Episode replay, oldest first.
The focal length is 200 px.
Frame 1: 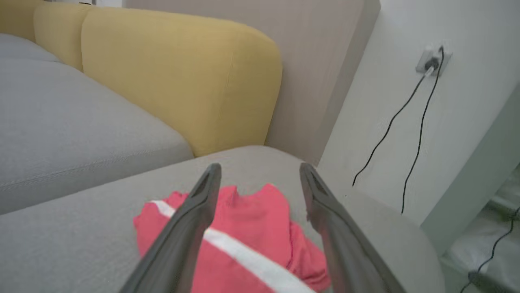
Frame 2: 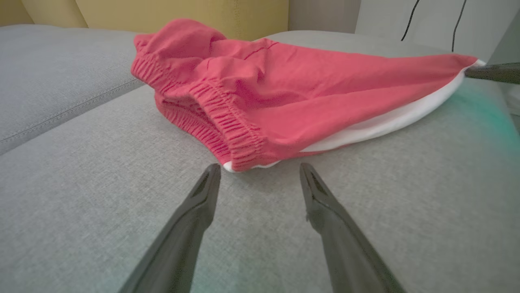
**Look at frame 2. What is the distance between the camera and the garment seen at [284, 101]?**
The camera is 7.4 inches from the garment seen at [284, 101].

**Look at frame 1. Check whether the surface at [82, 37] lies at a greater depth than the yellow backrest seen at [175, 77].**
yep

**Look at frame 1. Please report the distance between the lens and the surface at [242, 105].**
It's 24.5 inches away.

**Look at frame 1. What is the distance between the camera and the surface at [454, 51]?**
Depth: 22.5 inches.

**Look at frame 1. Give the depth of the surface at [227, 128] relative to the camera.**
Its depth is about 24.6 inches.

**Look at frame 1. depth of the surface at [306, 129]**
The surface at [306, 129] sits about 28.7 inches away.

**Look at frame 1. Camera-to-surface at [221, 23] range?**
Roughly 22.0 inches from the viewpoint.

